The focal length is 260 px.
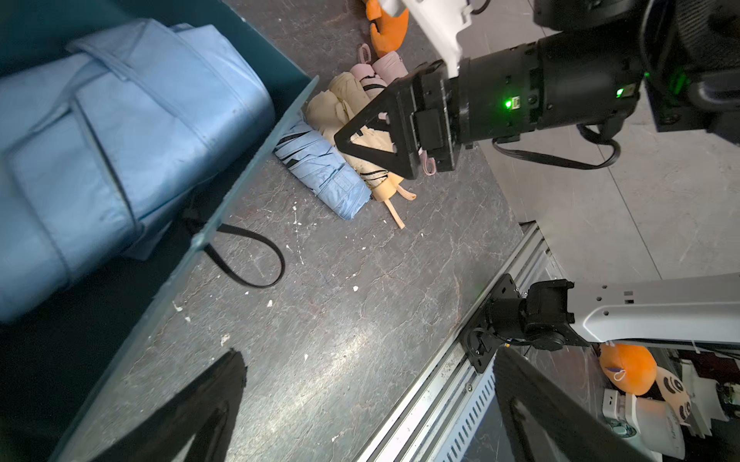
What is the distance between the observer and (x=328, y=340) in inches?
12.62

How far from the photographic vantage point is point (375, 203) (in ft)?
1.357

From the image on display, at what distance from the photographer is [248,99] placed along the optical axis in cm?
13.9

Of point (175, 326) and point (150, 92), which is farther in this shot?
point (175, 326)

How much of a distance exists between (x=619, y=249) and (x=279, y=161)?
0.738 meters

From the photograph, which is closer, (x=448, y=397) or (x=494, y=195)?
(x=448, y=397)

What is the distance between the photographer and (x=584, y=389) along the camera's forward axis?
0.599 m

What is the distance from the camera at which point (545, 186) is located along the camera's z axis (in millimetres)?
634

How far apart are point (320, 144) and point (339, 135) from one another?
0.120 metres

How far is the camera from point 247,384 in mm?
266

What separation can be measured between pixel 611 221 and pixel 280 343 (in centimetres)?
70.8

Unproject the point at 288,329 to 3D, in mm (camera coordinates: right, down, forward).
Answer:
(-93, 118, 300)

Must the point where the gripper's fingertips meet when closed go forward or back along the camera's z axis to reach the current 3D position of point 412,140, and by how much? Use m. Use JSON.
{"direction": "forward", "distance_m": 0.093}

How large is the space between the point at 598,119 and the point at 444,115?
10.0cm

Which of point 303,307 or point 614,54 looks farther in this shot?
point 303,307

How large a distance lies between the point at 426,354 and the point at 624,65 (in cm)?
37.4

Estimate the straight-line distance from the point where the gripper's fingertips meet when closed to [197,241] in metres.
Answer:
0.076

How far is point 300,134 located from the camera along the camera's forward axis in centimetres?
32.9

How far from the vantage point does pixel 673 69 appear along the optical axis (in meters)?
0.136

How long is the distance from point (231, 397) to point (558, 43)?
0.788ft

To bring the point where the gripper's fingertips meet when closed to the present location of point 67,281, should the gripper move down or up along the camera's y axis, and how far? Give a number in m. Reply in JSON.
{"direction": "up", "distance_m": 0.029}

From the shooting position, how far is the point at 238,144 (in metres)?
0.143

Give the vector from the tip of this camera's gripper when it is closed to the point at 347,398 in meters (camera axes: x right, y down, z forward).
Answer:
(-0.027, 0.153, 0.221)

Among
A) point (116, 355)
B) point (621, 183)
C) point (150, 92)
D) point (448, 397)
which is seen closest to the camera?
point (116, 355)

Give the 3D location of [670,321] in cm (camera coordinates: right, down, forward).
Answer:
(32.8, 10.3, 28.1)

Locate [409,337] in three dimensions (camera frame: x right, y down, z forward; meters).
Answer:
(0.060, 0.163, 0.386)

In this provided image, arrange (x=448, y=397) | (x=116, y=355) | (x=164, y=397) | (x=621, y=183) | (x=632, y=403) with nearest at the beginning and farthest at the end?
(x=116, y=355) → (x=164, y=397) → (x=448, y=397) → (x=621, y=183) → (x=632, y=403)
